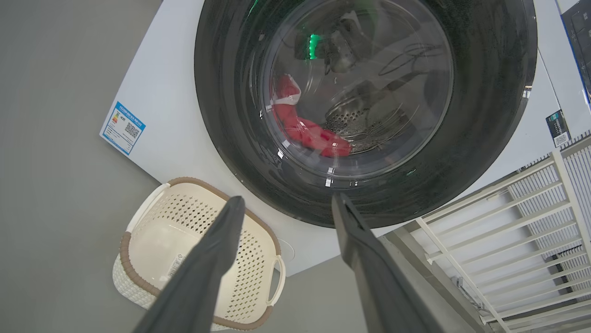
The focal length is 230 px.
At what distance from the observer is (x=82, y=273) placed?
339mm

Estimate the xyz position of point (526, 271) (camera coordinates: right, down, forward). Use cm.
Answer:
(148.6, 69.4, 137.4)

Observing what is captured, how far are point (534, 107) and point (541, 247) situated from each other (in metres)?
1.614

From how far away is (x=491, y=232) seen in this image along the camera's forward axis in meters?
1.301

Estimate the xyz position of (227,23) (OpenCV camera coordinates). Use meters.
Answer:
(-0.090, -0.186, 0.299)

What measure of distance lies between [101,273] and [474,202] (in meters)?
1.615

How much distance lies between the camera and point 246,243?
52.9 centimetres

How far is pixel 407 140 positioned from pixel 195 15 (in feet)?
1.277

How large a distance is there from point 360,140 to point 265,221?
0.278 m

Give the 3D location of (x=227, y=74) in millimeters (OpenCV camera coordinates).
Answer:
(-100, -131, 337)

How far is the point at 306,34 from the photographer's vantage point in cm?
35.4

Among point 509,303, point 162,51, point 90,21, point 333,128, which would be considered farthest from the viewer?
point 509,303

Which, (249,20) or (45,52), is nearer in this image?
(249,20)

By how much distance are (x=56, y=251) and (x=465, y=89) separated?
651 millimetres

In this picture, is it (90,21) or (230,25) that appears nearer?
(230,25)

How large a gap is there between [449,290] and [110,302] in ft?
5.628

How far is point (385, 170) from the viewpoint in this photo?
404 mm

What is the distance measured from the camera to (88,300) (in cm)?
32.6

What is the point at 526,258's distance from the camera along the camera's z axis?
1350 mm

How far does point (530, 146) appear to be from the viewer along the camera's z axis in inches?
14.09

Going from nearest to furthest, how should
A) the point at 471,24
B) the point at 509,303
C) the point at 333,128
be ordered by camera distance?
the point at 471,24 → the point at 333,128 → the point at 509,303

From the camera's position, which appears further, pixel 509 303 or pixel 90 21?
pixel 509 303

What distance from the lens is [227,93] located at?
350 millimetres
